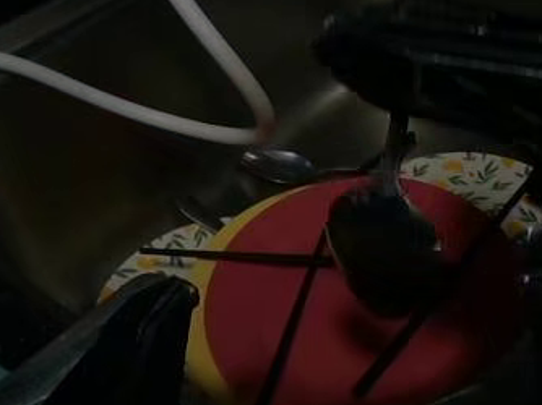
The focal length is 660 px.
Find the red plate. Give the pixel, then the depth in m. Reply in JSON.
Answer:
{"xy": [336, 324], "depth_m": 0.409}

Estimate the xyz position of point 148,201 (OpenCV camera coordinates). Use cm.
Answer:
(-9.4, -0.1, 51.3)

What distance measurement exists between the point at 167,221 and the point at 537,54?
16.71 inches

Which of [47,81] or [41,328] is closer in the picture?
[41,328]

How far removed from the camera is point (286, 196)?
50.4 centimetres

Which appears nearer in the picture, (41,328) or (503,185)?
(41,328)

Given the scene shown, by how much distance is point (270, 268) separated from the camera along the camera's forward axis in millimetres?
458

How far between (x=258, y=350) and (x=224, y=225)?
0.116 m

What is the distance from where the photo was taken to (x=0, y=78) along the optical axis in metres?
0.411

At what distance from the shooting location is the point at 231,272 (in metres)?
0.462

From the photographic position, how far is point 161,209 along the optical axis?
1.725ft

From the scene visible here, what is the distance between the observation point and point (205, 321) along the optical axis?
435 millimetres

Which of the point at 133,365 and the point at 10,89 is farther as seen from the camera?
the point at 10,89

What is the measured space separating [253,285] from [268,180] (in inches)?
5.50

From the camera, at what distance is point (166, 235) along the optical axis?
0.523 metres

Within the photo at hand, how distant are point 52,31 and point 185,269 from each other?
0.190m

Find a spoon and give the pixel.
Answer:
(383,245)

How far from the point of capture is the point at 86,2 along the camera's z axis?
44.8 centimetres

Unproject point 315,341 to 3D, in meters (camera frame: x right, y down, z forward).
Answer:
(0.028, 0.085, 0.403)
